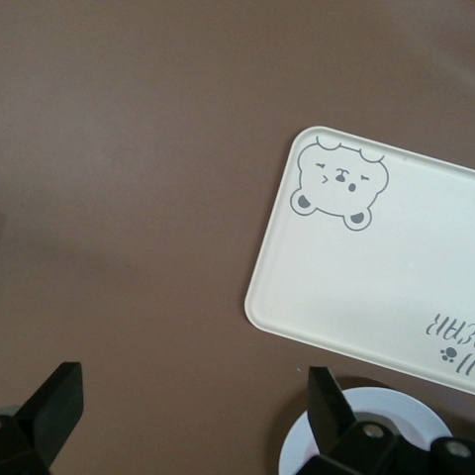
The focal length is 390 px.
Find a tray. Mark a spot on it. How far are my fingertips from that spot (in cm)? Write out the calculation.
Where the fingertips would meet: at (195, 386), depth ~ 16.4 cm
Tray: at (396, 261), depth ~ 48.3 cm
Forward = object depth - fingertip depth = 48.3 - 16.4 = 31.9 cm
Right of the fingertips ~ 23.3 cm
Down from the fingertips ~ -3.7 cm
Straight-line distance = sqrt(forward**2 + right**2 + down**2) = sqrt(31.9**2 + 23.3**2 + (-3.7)**2) = 39.7 cm
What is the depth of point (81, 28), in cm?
49.7
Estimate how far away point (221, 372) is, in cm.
50.6
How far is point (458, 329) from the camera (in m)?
0.48
